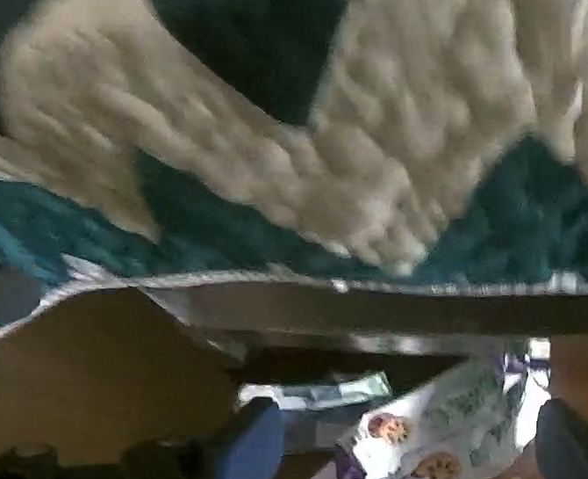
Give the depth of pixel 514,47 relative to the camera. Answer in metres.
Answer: 0.15
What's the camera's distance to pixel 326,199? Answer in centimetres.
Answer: 21
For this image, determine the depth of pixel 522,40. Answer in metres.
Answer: 0.14
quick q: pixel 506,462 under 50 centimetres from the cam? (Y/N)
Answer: Y
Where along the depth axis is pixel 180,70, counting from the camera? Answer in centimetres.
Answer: 19
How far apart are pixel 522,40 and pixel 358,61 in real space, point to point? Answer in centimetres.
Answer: 4
